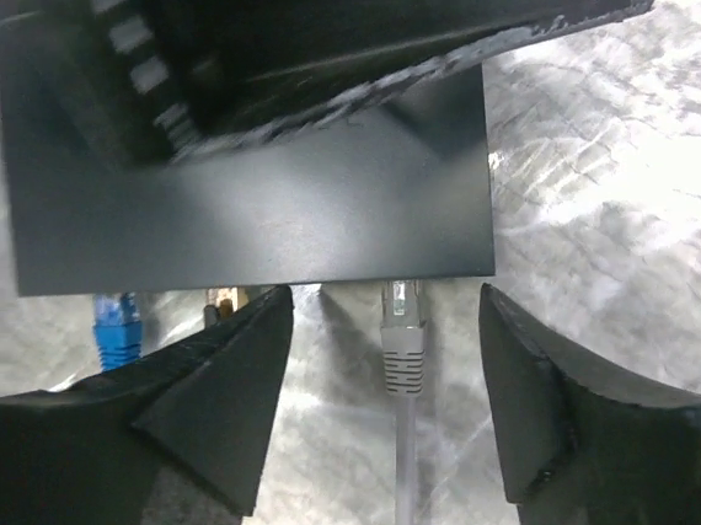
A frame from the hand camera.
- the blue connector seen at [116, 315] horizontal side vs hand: left
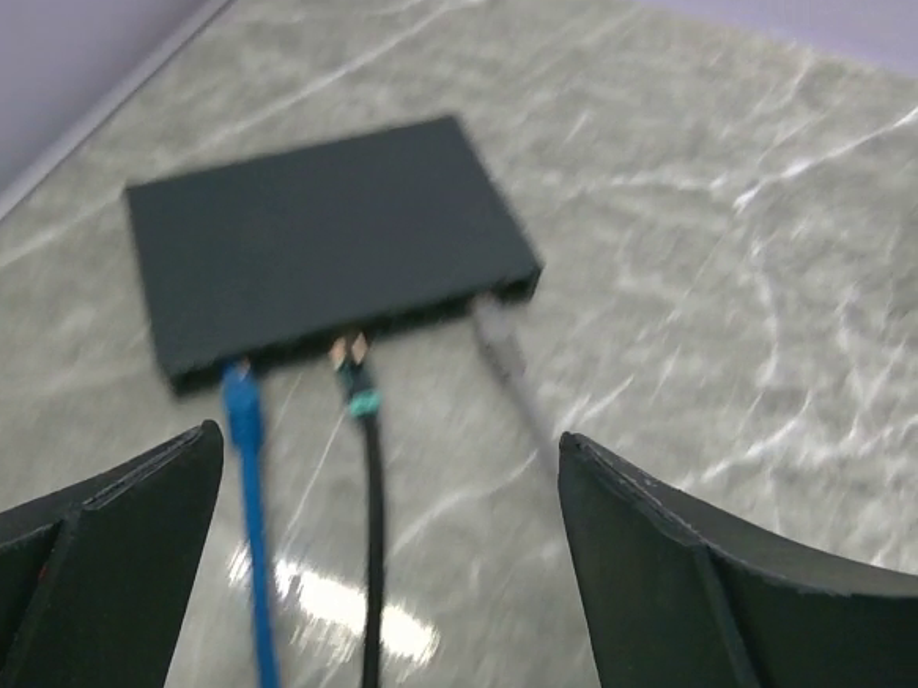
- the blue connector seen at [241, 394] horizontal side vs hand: left
